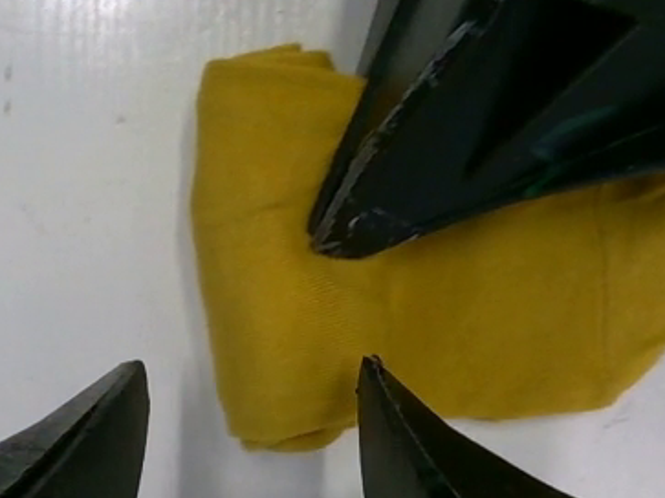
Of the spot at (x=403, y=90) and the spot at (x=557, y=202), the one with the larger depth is the spot at (x=557, y=202).
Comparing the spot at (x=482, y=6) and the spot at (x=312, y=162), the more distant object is the spot at (x=312, y=162).
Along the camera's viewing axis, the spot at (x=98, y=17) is 16.9 cm out.
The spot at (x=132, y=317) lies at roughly 17.9 cm from the camera.
